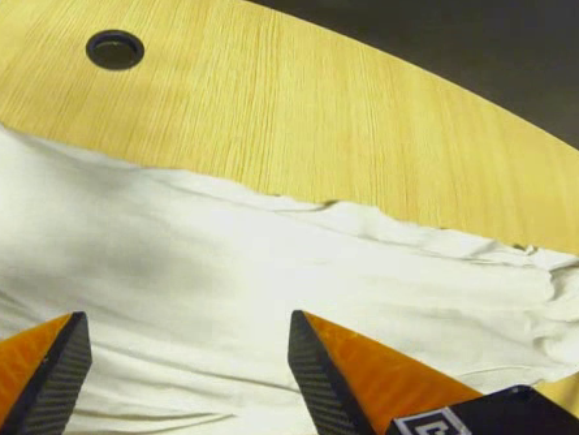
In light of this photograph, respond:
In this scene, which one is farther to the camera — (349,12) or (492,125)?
(492,125)

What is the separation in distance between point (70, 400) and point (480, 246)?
0.428 meters

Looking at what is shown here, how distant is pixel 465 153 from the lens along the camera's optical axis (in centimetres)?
47.1

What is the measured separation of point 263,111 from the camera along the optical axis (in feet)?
1.178

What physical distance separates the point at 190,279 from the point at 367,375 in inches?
8.37

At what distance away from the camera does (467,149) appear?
476 mm

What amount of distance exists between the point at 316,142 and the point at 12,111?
265mm

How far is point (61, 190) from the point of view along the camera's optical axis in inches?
10.35

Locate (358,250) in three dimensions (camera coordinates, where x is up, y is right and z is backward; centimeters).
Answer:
(-3.4, 6.1, -36.1)

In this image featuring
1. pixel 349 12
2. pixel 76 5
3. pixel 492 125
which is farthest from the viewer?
pixel 492 125

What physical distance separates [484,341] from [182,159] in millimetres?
371

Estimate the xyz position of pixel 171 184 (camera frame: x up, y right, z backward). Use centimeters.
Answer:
(2.8, -8.9, -30.3)

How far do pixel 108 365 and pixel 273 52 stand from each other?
0.354 m

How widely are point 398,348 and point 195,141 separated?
27.2cm

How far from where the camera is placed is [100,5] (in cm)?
32.0

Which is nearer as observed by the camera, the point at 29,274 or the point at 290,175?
the point at 29,274

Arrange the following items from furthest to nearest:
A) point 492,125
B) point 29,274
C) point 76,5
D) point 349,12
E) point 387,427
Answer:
point 492,125, point 349,12, point 76,5, point 29,274, point 387,427

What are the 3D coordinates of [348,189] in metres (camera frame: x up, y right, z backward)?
(0.027, 0.053, -0.374)

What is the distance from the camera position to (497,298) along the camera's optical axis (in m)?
0.420

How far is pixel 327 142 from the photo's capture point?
380mm

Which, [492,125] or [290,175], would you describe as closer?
[290,175]

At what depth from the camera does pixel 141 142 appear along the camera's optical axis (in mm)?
301

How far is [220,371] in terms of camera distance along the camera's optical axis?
0.935 feet
